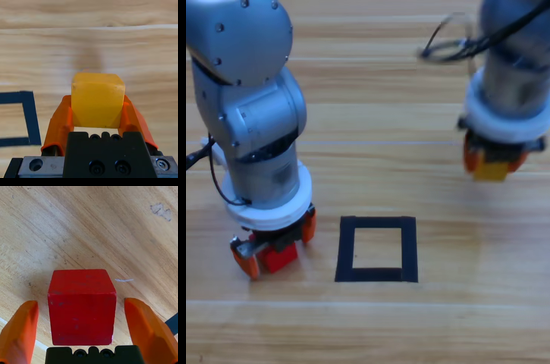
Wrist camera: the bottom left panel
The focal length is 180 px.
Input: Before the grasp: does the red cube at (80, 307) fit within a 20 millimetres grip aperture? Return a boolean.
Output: false
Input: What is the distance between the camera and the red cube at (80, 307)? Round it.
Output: 4 inches
